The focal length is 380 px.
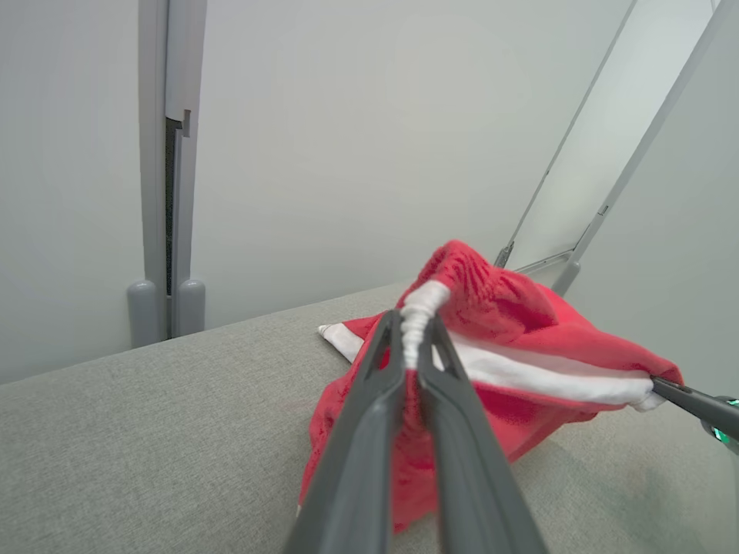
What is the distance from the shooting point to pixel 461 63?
721 mm

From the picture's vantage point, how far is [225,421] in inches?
11.72

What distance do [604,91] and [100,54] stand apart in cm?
118.3

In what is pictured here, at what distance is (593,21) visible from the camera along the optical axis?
2.836ft

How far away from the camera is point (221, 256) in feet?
2.186

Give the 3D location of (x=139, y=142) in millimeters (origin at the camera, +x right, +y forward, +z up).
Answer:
(-289, 518, 170)

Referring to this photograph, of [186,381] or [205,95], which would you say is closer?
[186,381]

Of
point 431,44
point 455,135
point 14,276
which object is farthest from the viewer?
point 455,135

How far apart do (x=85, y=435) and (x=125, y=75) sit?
40.3cm

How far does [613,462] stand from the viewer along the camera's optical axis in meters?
0.353

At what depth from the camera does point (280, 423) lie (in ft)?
1.000

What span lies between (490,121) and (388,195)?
310 millimetres

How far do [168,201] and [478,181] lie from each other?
2.286ft

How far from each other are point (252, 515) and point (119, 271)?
0.483 m

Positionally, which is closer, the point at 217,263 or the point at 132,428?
the point at 132,428

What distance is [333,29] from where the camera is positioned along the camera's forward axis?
1.831ft

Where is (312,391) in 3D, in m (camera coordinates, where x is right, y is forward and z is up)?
(-0.050, 0.342, -0.102)

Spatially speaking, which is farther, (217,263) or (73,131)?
(217,263)

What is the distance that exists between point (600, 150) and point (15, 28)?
4.607 feet

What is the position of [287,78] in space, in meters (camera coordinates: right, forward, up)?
(-0.114, 0.562, 0.282)

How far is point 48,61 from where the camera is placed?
1.390 ft

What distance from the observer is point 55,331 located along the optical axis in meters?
0.580

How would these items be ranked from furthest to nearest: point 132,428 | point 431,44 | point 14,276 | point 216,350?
point 431,44
point 14,276
point 216,350
point 132,428
